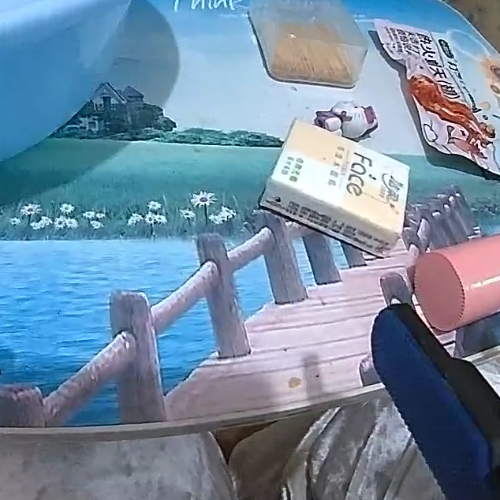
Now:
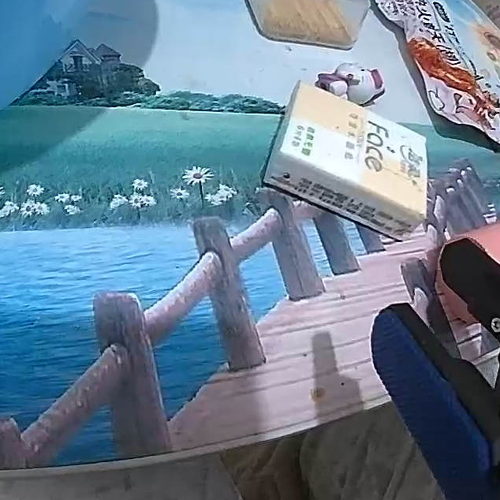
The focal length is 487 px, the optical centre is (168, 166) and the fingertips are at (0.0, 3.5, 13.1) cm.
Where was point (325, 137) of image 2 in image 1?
[312, 167]
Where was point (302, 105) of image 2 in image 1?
[294, 139]
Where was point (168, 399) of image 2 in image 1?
[165, 378]
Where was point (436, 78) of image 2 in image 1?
[431, 112]
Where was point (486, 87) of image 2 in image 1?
[482, 118]
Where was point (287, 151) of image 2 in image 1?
[277, 178]
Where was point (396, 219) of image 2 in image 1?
[375, 238]
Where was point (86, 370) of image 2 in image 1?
[100, 351]
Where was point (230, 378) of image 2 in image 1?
[219, 364]
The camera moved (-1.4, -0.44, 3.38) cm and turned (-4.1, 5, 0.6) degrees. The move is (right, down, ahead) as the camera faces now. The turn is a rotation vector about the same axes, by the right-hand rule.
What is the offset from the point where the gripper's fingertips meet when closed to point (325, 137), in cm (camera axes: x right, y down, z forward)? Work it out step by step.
Match in image 1: (312, 167)
Lens distortion: small
Corrected for the turn = (312, 167) rotated by (4.1, -5, -0.6) degrees = (267, 131)
Parallax in x = 267 - 325 = -58 px
Pixels from centre = 267 - 168 = 99 px
Depth = (focal length * move right - pixels from centre * move ahead) / parallax = (487 * (-1.4) - 99 * 3.38) / (-58) = (-681.8 - 334.62) / (-58) = -1016.42 / (-58) = 17.5 cm
Right of the camera ~ 5.9 cm
Down from the camera ~ -1.1 cm
From the fingertips = (right, down, depth) - fingertips = (5.9, -1.1, 17.5) - (0.0, 3.5, 13.1) = (5.9, -4.6, 4.4) cm
Would closing now pinch that exact spot? no
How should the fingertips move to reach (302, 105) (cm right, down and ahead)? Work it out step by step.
Match in image 1: (294, 139)
Lens distortion: small
Corrected for the turn = (294, 139) rotated by (4.1, -5, -0.6) degrees = (250, 104)
Parallax in x = 250 - 302 = -52 px
Pixels from centre = 250 - 168 = 82 px
Depth = (focal length * move right - pixels from centre * move ahead) / parallax = (487 * (-1.4) - 82 * 3.38) / (-52) = (-681.8 - 277.16) / (-52) = -958.96 / (-52) = 18.4 cm
Right of the camera ~ 5.2 cm
Down from the camera ~ -2.4 cm
From the fingertips = (right, down, depth) - fingertips = (5.2, -2.4, 18.4) - (0.0, 3.5, 13.1) = (5.2, -5.9, 5.3) cm
Would closing now pinch that exact spot? no
